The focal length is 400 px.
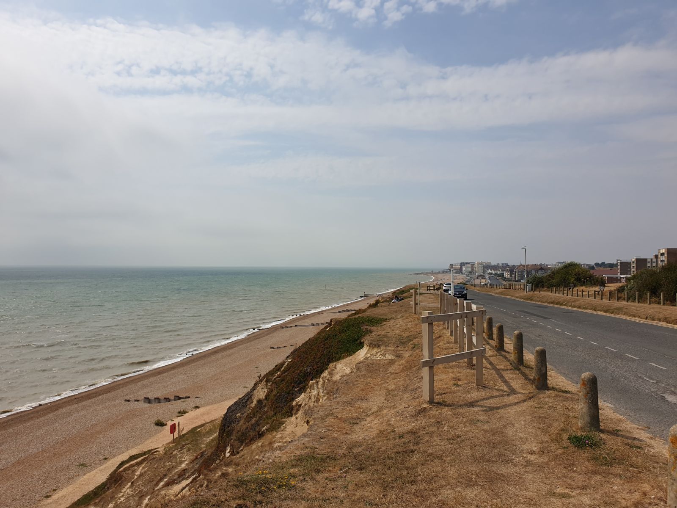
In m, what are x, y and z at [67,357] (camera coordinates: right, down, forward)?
(-23.91, 9.16, 34.91)

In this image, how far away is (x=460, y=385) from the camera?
8.64 meters

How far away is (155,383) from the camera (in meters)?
27.8

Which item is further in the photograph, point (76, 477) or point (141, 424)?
point (141, 424)

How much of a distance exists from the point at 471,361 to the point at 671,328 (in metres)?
14.7

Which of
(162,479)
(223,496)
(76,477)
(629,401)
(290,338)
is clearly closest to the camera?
(223,496)

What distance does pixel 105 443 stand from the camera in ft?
63.8

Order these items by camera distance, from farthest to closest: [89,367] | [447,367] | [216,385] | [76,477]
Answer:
[89,367], [216,385], [76,477], [447,367]

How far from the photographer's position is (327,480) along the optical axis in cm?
539

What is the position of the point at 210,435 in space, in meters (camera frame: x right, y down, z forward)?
(-5.08, 7.19, 15.65)

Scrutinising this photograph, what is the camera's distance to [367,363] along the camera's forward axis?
12414 millimetres

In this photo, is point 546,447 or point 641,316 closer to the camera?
point 546,447

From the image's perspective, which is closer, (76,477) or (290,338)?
(76,477)

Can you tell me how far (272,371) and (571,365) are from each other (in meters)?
10.5

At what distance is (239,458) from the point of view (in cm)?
867

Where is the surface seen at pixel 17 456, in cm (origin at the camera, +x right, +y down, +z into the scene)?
(-1496, 941, 1842)

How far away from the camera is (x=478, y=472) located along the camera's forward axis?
5043mm

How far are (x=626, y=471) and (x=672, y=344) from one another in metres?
13.0

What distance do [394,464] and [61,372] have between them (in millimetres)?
34482

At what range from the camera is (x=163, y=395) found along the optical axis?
84.2 feet

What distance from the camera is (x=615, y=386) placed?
905 centimetres

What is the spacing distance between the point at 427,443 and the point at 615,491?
2.49m

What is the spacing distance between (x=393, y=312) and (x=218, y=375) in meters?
14.9
